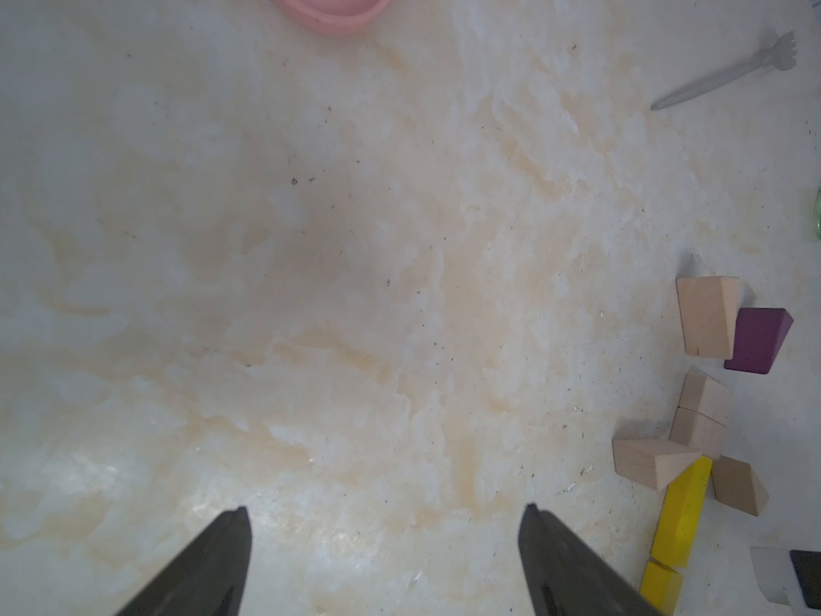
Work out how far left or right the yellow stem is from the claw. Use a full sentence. The left/right displacement of the yellow stem relative to the tool tip is 25.0 centimeters to the right.
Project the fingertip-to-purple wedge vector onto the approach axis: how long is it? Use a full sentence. Along the gripper's pointing direction, the purple wedge lies ahead of the fingertips by 19.8 centimeters.
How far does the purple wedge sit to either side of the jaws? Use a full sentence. Laterally, the purple wedge lies away from the gripper tips by 34.1 centimeters to the right.
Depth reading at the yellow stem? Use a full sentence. From the lens, the yellow stem is about 27.5 centimeters away.
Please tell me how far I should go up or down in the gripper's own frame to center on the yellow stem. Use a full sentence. Relative to where the jaws point in the wrist view, the yellow stem is 16.6 centimeters down.
